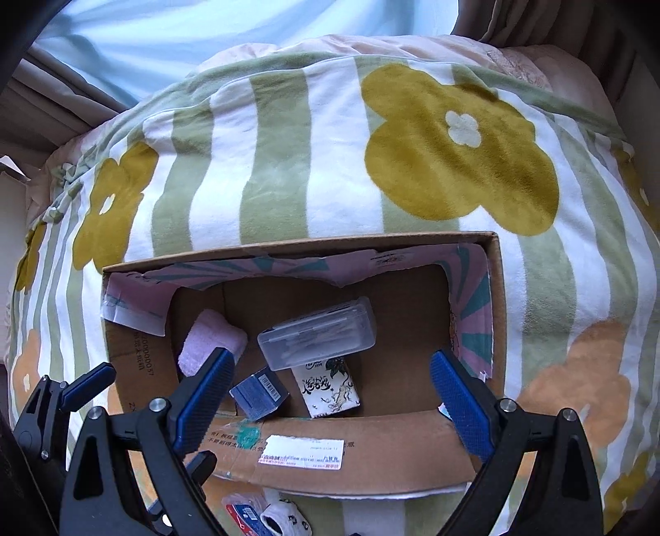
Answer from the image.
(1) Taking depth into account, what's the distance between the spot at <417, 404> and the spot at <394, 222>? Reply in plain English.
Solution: A string stretched from the spot at <417, 404> to the spot at <394, 222> would measure 170 millimeters.
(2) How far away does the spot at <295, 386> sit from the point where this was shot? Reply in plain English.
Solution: In this image, the depth of the spot at <295, 386> is roughly 233 millimeters.
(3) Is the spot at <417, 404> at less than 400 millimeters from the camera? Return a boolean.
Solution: True
